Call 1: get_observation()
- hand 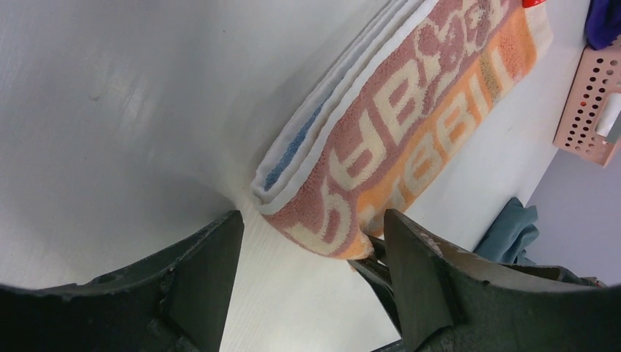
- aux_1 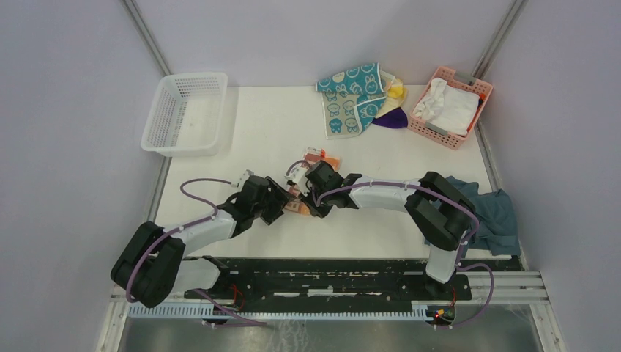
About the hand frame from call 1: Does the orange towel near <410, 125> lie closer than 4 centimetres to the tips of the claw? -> no
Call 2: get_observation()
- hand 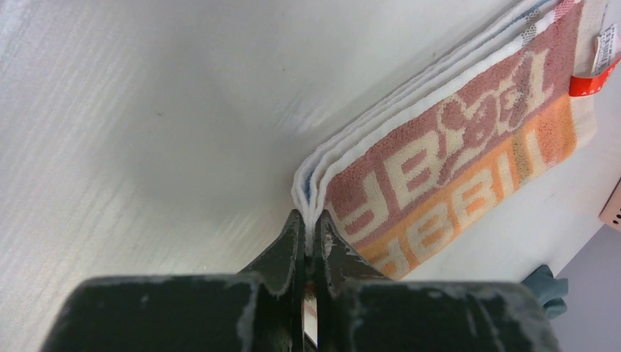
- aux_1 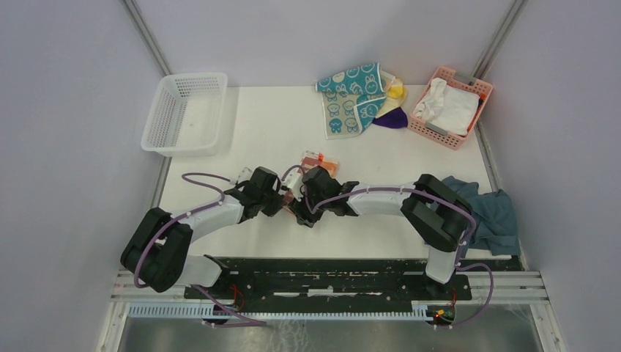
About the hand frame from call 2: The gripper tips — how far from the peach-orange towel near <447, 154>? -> 8.9 centimetres
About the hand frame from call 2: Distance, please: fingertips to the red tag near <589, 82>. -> 20.5 centimetres
